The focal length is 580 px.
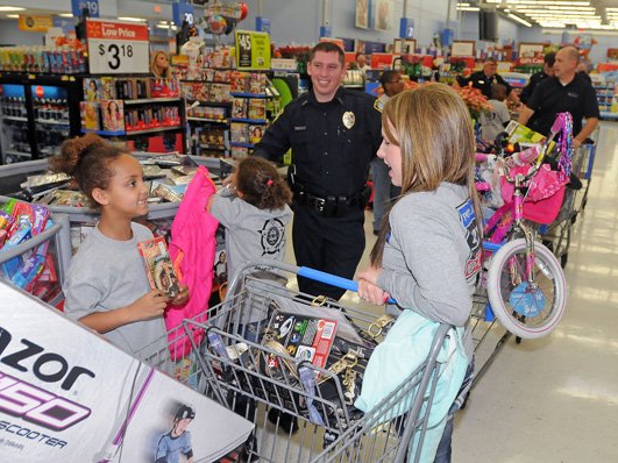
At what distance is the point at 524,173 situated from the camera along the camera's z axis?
333cm

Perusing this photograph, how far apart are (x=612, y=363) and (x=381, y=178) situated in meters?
2.93

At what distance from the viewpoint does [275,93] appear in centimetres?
924

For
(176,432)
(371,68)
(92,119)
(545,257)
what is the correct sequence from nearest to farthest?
(176,432) < (545,257) < (92,119) < (371,68)

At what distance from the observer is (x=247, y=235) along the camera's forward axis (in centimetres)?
274

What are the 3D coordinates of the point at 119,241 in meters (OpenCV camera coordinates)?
(-0.66, 0.03, 2.02)

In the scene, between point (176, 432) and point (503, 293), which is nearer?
point (176, 432)

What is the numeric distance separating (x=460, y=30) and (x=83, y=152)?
3343cm

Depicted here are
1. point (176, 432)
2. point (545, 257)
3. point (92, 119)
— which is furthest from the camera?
point (92, 119)

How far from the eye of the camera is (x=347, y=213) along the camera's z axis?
328 cm

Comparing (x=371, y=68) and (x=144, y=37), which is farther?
(x=371, y=68)

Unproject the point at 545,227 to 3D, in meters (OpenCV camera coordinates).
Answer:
(1.86, -0.03, 4.49)

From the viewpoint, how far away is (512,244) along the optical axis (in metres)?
2.85

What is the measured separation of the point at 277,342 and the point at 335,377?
1.06 feet

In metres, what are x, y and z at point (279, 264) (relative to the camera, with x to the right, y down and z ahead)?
(-0.09, 0.10, 1.82)

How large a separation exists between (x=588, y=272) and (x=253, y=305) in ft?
13.8

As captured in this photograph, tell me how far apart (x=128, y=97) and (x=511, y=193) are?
4.65 meters

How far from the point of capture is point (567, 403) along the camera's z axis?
10.5 ft

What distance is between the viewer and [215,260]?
301cm

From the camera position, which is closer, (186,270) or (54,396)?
(54,396)

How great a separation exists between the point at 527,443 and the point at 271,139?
2134 mm

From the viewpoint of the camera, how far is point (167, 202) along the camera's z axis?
106 inches

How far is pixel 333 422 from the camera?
151cm
